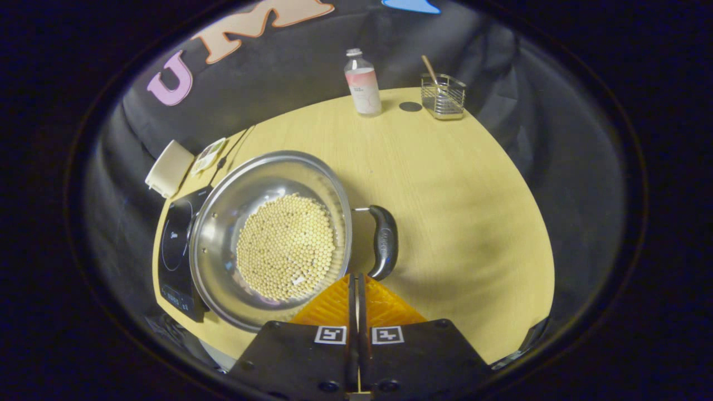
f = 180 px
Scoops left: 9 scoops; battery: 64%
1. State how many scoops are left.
9 scoops
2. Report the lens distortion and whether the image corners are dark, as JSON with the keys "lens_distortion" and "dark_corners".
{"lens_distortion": "fisheye", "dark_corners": true}
3. How far would I have to move to get from pixel (414,117) to the table at (456,194) in a straight line?
About 233 millimeters.
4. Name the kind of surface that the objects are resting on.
A light wooden tabletop
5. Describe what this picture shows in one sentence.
A fisheye view from above a gripper shows a metal pan full of small, round, pale beads or beans on a light wooden table, with a black cooktop, a bottle and a small wire basket nearby.
